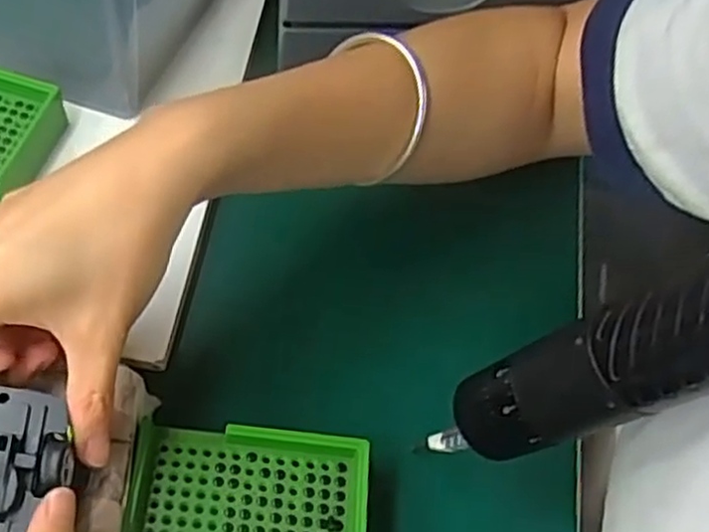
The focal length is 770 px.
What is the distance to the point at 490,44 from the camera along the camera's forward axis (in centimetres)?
34.8

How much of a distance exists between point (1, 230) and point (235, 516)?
136 millimetres

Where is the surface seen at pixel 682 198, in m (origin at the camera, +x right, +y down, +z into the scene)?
(0.116, -0.022, 0.313)

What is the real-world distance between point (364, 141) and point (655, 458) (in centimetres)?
15.3

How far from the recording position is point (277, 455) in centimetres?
30.0

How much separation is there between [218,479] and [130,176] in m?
0.123

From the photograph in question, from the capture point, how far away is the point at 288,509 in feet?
0.944

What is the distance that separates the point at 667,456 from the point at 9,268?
0.735ft

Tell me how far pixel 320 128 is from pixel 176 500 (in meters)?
0.150

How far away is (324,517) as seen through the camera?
0.287m

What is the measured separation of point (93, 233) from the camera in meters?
0.240

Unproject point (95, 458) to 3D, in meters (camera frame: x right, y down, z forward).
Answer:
(-0.091, 0.068, 0.255)

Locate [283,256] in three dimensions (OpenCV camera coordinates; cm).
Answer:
(-3.3, -0.4, 35.3)

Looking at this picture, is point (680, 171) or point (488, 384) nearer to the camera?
point (488, 384)

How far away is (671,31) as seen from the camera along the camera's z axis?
0.952 feet

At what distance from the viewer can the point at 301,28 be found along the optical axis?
0.408 metres

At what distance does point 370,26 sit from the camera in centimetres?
41.0

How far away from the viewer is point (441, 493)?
317 millimetres
